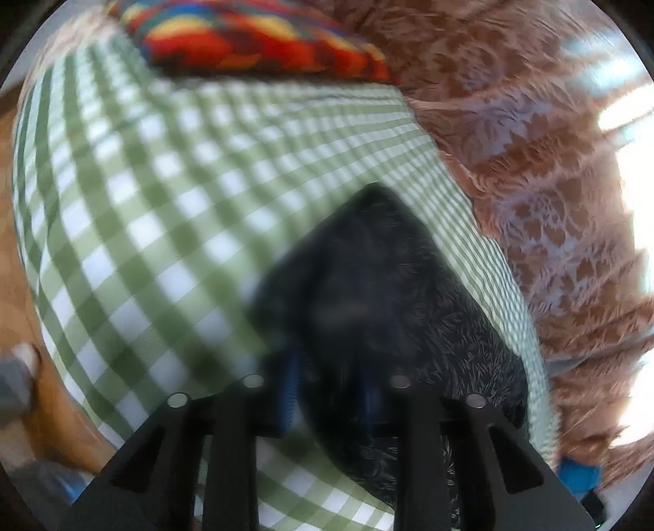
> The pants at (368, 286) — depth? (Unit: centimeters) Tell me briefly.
16.2 cm, roughly.
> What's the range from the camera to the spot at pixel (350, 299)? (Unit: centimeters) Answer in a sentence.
It's 14.4 cm away.
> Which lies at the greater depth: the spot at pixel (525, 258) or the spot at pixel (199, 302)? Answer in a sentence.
I'd go with the spot at pixel (525, 258).
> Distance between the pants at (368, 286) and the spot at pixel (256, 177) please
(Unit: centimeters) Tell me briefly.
About 10.2 cm.
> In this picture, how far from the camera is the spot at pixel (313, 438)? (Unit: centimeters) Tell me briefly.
Looks like 11.5 cm.
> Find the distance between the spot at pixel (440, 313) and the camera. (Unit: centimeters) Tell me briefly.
Somewhere near 19.5 cm.
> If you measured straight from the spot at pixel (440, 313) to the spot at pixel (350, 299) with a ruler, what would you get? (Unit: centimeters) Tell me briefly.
Best guess: 9.7 cm.
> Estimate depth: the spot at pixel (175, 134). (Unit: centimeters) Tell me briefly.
Somewhere near 12.1 cm.
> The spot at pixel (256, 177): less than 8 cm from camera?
nope
